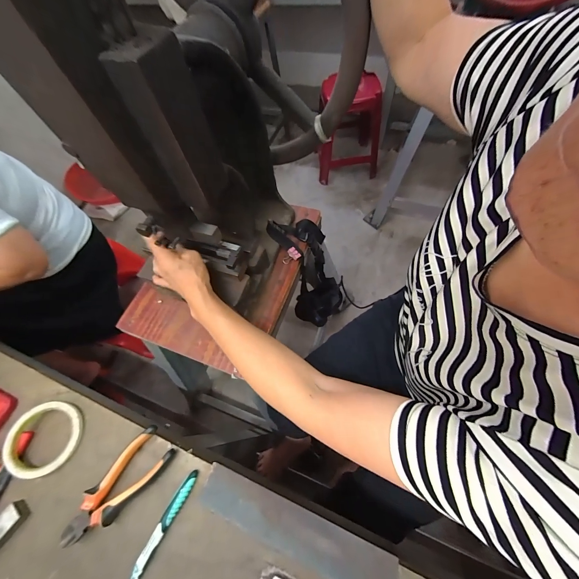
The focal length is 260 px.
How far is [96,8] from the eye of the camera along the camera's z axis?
18.7 cm

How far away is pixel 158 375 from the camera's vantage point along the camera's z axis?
116.1 centimetres

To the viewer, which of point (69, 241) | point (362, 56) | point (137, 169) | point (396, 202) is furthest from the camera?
point (396, 202)

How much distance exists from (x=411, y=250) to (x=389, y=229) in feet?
0.54

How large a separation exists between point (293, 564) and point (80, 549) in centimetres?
27.6

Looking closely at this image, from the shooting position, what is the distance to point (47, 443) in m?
0.40

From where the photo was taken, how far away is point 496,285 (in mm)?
219

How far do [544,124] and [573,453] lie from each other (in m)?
0.23

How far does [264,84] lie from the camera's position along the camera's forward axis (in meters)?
0.41

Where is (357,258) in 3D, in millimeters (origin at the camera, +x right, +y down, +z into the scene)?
(339, -152, 1270)

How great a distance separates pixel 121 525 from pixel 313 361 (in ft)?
1.27

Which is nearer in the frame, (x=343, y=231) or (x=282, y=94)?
(x=282, y=94)

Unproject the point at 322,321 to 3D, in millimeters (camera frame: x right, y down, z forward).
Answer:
(94, 92, 725)

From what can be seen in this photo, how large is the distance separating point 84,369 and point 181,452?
0.86m

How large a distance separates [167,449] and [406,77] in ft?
2.03

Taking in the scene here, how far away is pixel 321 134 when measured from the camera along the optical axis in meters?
0.46

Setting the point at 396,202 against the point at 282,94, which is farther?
the point at 396,202

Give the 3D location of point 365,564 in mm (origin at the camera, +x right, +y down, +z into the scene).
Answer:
(87, 315, 293)

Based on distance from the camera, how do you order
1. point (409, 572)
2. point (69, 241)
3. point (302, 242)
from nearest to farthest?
point (409, 572) → point (302, 242) → point (69, 241)

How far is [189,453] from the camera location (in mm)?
369

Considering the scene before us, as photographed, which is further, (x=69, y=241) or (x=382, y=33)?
(x=69, y=241)

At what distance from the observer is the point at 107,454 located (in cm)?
37.7

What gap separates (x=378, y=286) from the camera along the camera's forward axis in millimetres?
1211
